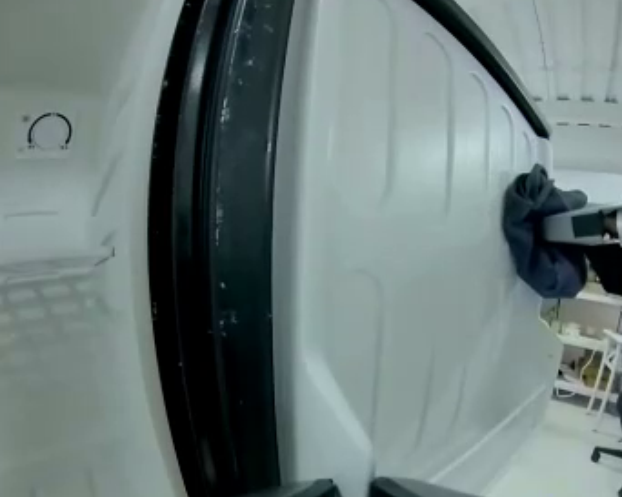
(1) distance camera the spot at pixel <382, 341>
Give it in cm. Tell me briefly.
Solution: Relative to the camera, the spot at pixel <382, 341> sits at a depth of 15.0 cm.
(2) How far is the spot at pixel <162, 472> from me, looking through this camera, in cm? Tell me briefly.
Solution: The spot at pixel <162, 472> sits 11.4 cm from the camera.
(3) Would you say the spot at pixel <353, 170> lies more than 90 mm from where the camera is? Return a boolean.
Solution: True
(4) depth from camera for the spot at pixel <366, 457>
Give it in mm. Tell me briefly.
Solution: The spot at pixel <366, 457> has a depth from the camera of 80 mm.
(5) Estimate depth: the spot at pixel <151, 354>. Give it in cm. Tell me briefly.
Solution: The spot at pixel <151, 354> has a depth from the camera of 12.1 cm.
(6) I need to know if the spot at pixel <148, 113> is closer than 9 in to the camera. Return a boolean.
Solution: True
